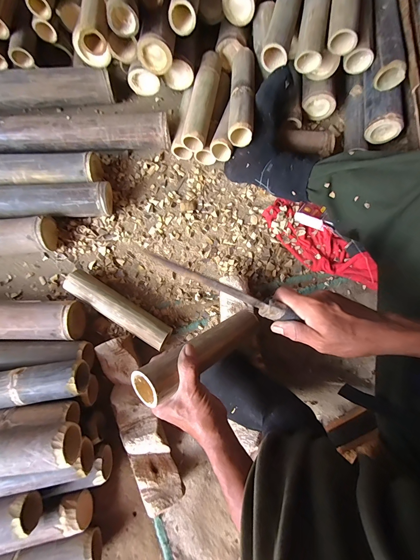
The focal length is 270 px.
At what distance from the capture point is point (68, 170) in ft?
1.961

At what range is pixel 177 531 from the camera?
1.626 feet

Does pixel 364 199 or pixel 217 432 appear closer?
pixel 217 432

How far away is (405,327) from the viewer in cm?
32.7

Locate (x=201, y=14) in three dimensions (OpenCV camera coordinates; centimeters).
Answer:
(-1.9, -62.3, 64.2)

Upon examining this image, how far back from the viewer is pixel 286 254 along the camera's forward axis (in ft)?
2.070

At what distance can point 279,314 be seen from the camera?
365 millimetres

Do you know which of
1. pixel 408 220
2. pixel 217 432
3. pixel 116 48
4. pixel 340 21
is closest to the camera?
pixel 217 432

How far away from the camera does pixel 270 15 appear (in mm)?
603

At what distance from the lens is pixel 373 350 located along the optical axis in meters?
0.330

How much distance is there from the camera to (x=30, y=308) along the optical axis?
513 millimetres

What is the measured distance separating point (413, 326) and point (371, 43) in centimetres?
59.1

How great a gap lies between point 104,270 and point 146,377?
325 millimetres

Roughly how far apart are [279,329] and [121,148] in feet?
1.850

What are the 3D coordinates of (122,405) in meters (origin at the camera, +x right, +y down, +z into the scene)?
(-0.155, 0.223, 0.488)

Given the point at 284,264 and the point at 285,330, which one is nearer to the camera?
the point at 285,330

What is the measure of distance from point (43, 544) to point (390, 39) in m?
1.128

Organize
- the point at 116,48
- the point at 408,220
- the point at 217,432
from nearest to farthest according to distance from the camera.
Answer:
the point at 217,432, the point at 408,220, the point at 116,48

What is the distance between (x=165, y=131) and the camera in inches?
24.75

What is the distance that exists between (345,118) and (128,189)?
57.8cm

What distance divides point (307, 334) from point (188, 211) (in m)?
0.413

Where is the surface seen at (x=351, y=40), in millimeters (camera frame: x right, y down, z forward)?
(277, -468, 537)
